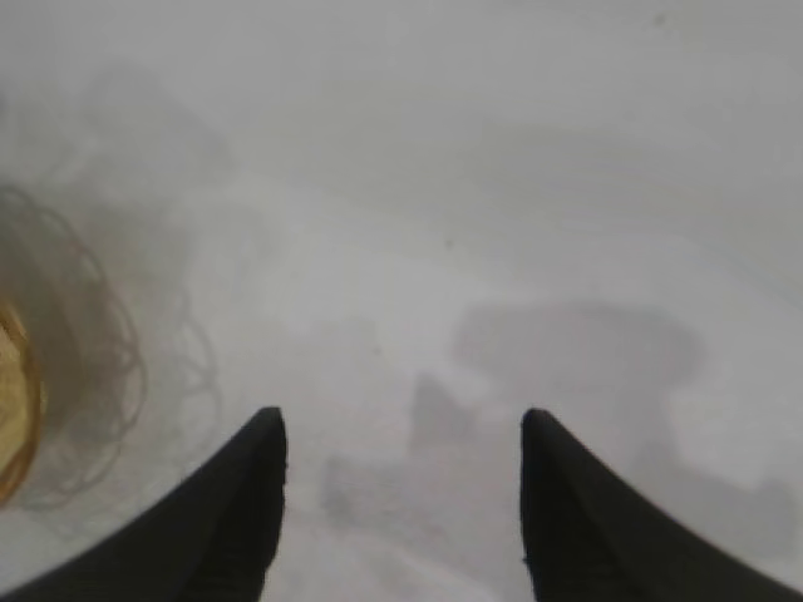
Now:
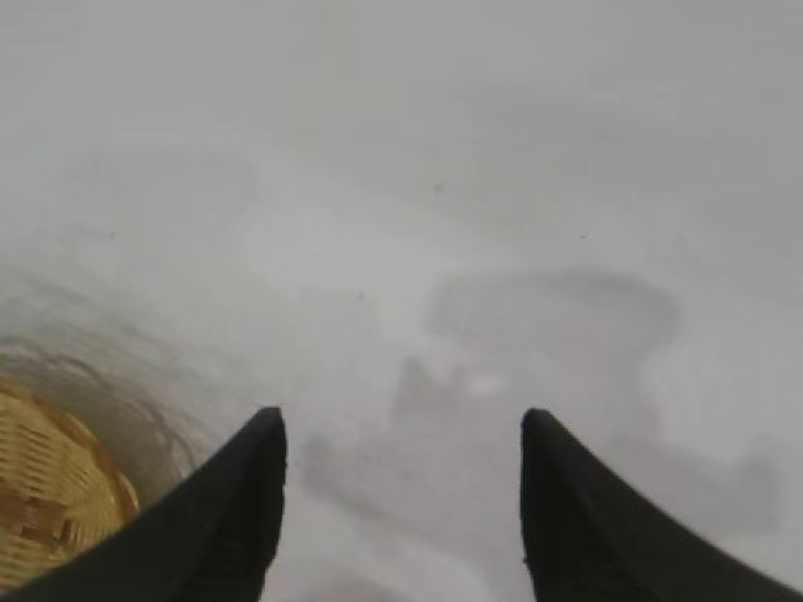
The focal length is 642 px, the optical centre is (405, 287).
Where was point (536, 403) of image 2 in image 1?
hidden
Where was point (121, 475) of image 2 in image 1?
hidden
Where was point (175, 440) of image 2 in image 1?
hidden
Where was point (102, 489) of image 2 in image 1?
hidden
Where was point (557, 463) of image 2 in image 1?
on the gripper
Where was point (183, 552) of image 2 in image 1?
on the gripper
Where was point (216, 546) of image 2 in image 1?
on the gripper
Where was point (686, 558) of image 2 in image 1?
on the gripper
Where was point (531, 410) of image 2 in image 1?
on the gripper
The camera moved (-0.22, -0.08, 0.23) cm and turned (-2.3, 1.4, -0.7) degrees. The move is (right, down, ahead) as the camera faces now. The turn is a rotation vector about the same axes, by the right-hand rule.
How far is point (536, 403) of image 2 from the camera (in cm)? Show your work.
Same point in image 1: hidden, so can't triangulate
Depth by eye ≈ 24.8 cm
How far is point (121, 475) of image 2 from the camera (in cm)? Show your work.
Same point in image 1: hidden, so can't triangulate
Depth by eye ≈ 24.6 cm
